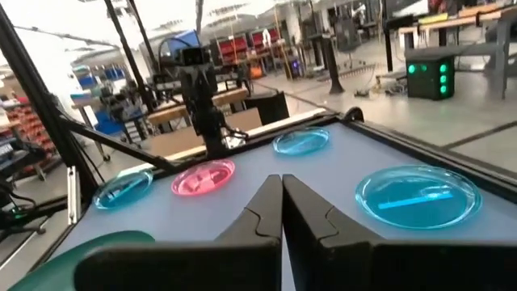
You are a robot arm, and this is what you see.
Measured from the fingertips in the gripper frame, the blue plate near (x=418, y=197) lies 22.2 centimetres right, 14.8 centimetres down and 23.6 centimetres forward.
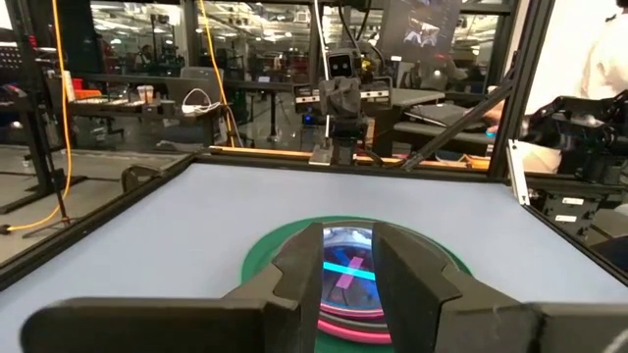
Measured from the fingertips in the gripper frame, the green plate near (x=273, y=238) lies 6.6 centimetres left, 15.0 centimetres down and 25.3 centimetres forward.
